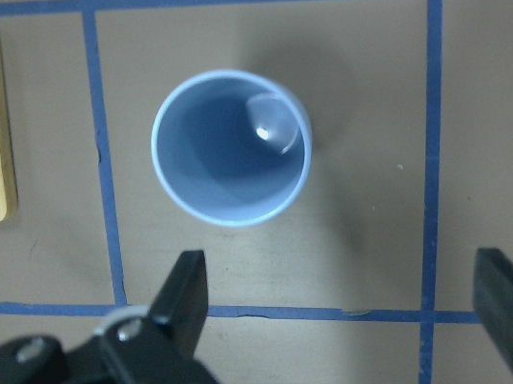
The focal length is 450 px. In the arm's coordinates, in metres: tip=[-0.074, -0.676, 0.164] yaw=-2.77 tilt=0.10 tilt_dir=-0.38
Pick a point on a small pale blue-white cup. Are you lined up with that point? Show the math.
Small pale blue-white cup: at (233, 135)
Where the gripper would land: (345, 176)
Gap right in the picture ≈ -0.078 m
Gap up in the picture ≈ 0.031 m
Picture right, in the arm's axes = (cos(yaw), sin(yaw)) = (cos(-2.77), sin(-2.77)) = (-0.932, -0.363)
Picture up, in the arm's axes = (-sin(yaw), cos(yaw)) = (0.363, -0.932)
Move = gap right × picture right + gap up × picture up = -0.078 × (-0.932, -0.363) + 0.031 × (0.363, -0.932) = (0.084, -0.001) m
Goal = tip + move = (-0.074, -0.676) + (0.084, -0.001) = (0.010, -0.677) m
Distance to move = √(0.084² + (-0.001)²) = 0.084 m
Lined up (within 0.02 m)? 0.084 ≥ 0.02, so no
